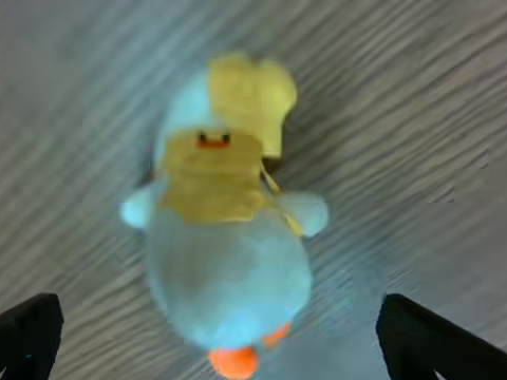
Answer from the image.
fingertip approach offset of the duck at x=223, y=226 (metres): 0.05
